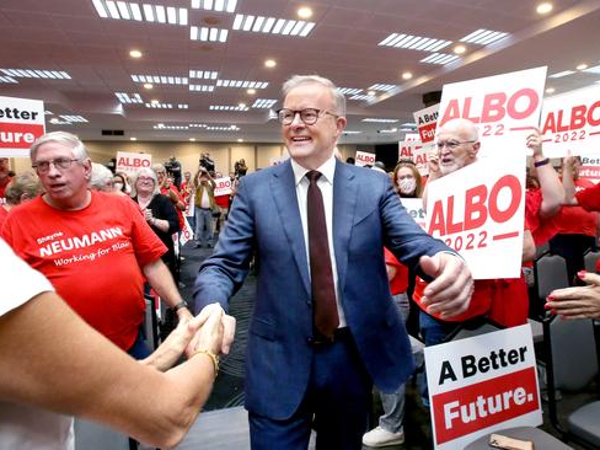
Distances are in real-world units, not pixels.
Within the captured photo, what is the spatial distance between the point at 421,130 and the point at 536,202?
2070 mm

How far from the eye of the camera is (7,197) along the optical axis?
2.85 m

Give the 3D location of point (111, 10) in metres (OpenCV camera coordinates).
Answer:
(-3.05, -3.47, 6.60)

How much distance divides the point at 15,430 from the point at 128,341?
5.74ft

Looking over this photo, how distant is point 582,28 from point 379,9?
3.89 meters

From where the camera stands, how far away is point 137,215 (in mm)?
2355

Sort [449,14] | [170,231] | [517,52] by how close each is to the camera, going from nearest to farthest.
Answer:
[170,231] < [449,14] < [517,52]

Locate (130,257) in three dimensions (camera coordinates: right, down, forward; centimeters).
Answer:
(-91, 18, 220)

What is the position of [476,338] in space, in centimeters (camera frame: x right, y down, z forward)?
(80, 51, 187)

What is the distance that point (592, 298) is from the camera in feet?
4.67

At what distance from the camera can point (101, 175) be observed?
369 cm

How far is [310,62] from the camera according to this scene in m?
9.71

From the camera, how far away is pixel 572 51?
29.2 feet

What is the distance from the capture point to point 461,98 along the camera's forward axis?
252cm

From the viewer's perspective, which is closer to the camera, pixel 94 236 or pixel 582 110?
pixel 94 236

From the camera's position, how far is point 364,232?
1.50 metres

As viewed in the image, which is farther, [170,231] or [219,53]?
[219,53]

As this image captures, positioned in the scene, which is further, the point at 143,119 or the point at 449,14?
the point at 143,119

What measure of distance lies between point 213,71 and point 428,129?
761 centimetres

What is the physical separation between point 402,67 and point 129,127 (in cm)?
1244

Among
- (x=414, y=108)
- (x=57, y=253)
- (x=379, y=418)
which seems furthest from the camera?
(x=414, y=108)

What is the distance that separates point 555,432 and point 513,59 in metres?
8.80

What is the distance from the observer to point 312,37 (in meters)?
8.04
